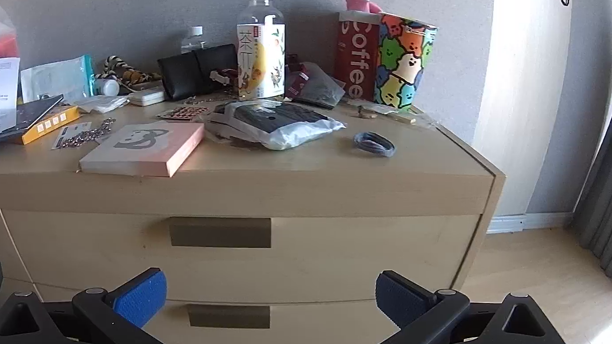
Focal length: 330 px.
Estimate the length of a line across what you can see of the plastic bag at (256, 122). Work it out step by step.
Physical span ≈ 12.6 cm
Edges: (208, 114), (326, 134)
Span in the image = sqrt((326 - 208)^2 + (134 - 114)^2) = 120 px
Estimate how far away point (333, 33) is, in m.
0.579
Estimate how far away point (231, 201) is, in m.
0.297
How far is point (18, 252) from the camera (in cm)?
33.0
